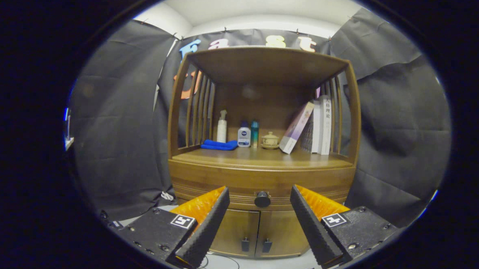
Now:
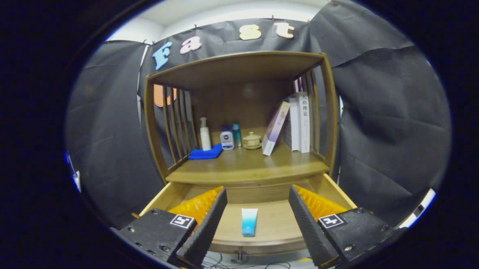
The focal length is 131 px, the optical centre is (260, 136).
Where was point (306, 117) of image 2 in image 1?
[329, 120]
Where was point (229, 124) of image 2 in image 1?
[249, 121]
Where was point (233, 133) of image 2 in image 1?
[251, 131]
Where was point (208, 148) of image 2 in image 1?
[223, 141]
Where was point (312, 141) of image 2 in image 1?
[332, 144]
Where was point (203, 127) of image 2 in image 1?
[221, 120]
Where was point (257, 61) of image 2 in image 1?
[290, 59]
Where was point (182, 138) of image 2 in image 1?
[199, 125]
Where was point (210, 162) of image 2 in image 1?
[221, 154]
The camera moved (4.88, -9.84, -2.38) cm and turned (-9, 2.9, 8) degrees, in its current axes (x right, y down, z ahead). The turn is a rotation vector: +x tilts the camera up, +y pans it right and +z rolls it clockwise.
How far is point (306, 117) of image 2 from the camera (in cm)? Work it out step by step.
Match in image 1: (329, 120)
Lens distortion: too large to triangulate
Depth ≈ 46.7 cm
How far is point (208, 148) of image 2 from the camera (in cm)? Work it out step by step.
Match in image 1: (223, 141)
Lens distortion: small
With the camera's turn undone = (223, 141) rotated by (9, -2.9, -8) degrees = (215, 126)
Parallax in y = 126 − 148 = -22 px
Pixels from centre = 126 − 136 = -10 px
Depth = (focal length × move down − pixels from centre × move ahead) ÷ parallax = (131 × (-9.84) − (-10) × (-2.38)) ÷ (-22) = (-1289.04 − 23.8) ÷ (-22) = -1312.84 ÷ (-22) = 59.7 cm
